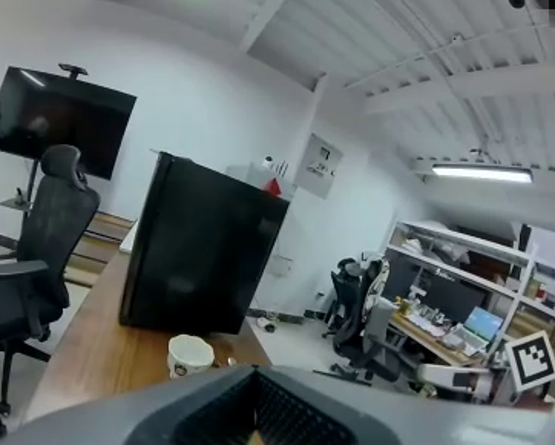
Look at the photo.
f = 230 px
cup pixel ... (190, 353)
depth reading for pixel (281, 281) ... 2.52 m
